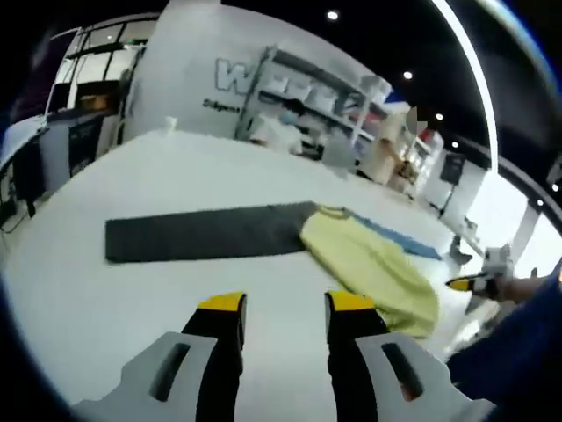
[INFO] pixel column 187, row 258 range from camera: 214 mm
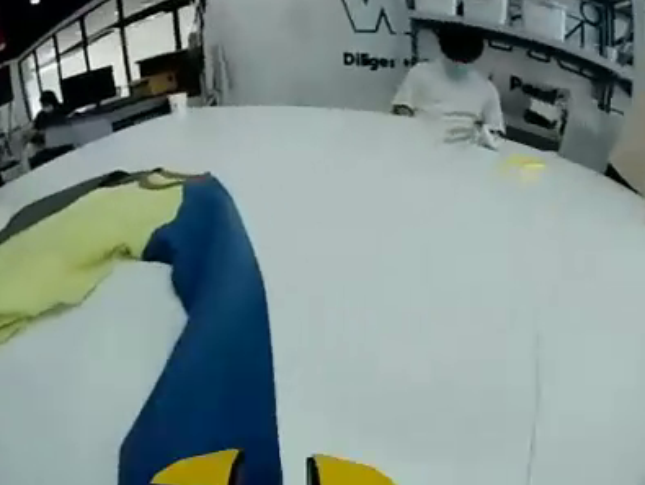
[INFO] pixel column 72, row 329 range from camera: 224 mm
